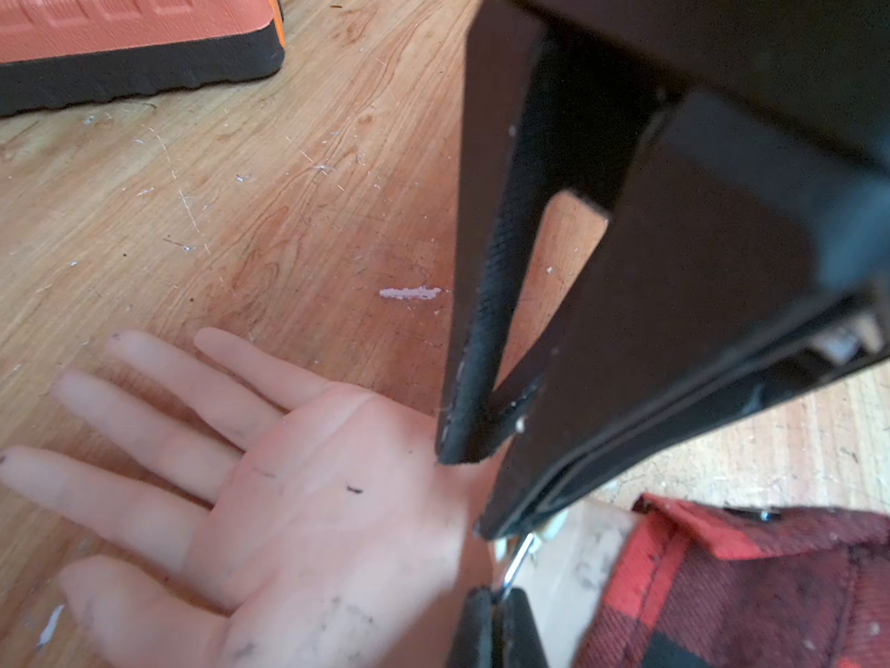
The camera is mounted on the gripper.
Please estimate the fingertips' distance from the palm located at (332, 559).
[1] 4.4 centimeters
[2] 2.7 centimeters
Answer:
[1] 4.4 centimeters
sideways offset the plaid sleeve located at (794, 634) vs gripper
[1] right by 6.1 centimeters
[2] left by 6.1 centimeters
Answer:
[1] right by 6.1 centimeters
